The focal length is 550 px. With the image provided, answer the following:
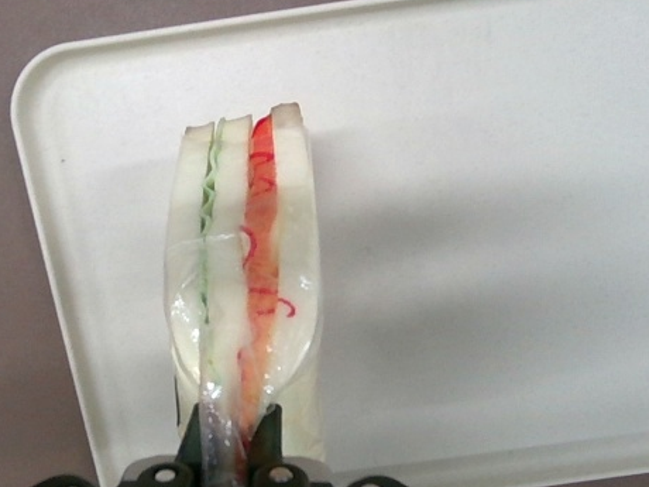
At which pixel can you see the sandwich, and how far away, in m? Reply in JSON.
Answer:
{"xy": [243, 264], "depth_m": 0.165}

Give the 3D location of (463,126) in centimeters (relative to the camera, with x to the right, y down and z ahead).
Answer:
(6.9, -5.9, 28.2)

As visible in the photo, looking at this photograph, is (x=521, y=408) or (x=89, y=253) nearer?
(x=89, y=253)

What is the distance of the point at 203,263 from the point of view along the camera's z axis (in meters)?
0.168

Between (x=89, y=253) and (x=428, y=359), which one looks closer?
(x=89, y=253)

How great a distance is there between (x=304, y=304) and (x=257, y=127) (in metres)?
0.077

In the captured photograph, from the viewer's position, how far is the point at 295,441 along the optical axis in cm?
14.3

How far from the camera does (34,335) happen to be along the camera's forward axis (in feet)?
0.934

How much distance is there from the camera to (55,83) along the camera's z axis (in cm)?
25.9

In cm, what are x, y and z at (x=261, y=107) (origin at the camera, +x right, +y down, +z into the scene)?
(-3.1, -6.7, 27.1)

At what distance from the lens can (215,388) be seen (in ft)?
0.471

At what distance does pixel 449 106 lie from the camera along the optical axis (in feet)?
0.918

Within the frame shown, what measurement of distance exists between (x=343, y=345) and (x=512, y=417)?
0.107 meters

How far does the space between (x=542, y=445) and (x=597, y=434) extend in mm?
32

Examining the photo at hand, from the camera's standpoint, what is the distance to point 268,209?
0.175 meters

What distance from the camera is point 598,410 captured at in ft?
1.049

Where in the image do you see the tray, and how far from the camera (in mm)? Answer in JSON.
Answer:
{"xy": [502, 165], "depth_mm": 288}

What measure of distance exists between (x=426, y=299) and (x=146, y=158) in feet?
0.538

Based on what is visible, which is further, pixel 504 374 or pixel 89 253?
pixel 504 374
